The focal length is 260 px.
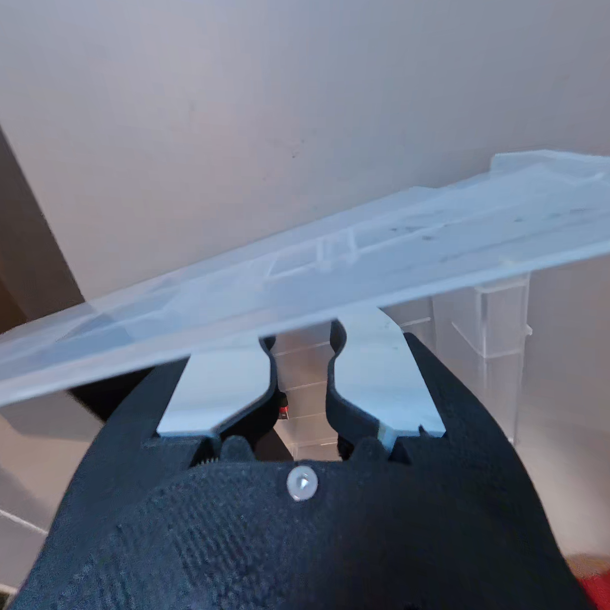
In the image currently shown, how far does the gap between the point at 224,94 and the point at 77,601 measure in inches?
5.70

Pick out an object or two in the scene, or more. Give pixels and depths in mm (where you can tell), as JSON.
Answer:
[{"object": "clear plastic bin", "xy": [363, 263]}, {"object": "black divider", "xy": [95, 401], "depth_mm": 89}]

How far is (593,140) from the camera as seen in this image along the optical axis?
0.106m

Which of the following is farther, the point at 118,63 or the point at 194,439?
the point at 118,63

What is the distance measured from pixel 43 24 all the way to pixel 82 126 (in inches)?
1.23

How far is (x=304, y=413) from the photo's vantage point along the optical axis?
209 millimetres

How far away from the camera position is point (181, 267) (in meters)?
0.147

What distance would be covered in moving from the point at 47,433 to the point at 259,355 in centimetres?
20.7

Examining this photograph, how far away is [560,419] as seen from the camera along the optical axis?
197 mm

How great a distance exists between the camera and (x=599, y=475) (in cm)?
23.2

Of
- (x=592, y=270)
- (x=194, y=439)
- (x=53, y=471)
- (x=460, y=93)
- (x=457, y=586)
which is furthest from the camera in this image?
(x=53, y=471)

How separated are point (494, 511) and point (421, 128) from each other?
127mm

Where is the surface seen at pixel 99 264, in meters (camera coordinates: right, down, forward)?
(-0.119, -0.023, 0.150)

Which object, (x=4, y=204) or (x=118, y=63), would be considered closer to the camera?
(x=118, y=63)

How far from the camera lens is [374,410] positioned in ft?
0.221

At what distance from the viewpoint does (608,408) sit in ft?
0.614

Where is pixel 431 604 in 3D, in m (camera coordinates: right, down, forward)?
(0.018, 0.043, 0.037)

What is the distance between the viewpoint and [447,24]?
91mm
